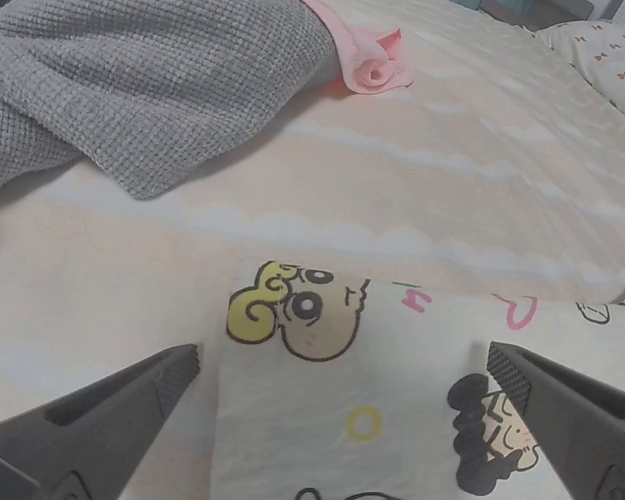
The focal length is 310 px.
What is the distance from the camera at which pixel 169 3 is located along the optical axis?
96mm

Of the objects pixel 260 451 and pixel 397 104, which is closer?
pixel 260 451

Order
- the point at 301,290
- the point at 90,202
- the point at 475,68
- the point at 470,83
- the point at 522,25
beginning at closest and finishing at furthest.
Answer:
the point at 301,290, the point at 90,202, the point at 470,83, the point at 475,68, the point at 522,25

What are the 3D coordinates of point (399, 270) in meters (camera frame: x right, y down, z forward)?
(0.038, 0.009, 0.131)

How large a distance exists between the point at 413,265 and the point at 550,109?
0.391m

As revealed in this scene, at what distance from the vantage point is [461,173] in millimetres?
180

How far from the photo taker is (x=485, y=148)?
0.205 metres

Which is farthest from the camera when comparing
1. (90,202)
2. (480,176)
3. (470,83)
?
(470,83)

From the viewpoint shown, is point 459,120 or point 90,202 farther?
point 459,120

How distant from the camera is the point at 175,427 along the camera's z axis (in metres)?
0.088

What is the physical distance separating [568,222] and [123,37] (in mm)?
289

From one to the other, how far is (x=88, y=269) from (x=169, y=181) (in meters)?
0.051

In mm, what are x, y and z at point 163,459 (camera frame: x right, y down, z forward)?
(-46, 65, 82)

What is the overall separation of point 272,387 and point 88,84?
0.130 metres

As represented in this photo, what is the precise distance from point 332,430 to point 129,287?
0.086m

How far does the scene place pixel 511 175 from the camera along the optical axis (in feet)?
0.627

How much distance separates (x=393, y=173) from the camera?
0.168 meters

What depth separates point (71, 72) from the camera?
3.61 inches

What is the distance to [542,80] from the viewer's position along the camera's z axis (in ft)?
1.347

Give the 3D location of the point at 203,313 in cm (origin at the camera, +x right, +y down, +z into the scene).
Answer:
(-3.9, 2.4, 10.9)

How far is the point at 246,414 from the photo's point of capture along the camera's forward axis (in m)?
0.090

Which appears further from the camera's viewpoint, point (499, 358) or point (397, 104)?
point (397, 104)

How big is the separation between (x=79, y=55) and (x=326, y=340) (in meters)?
0.143
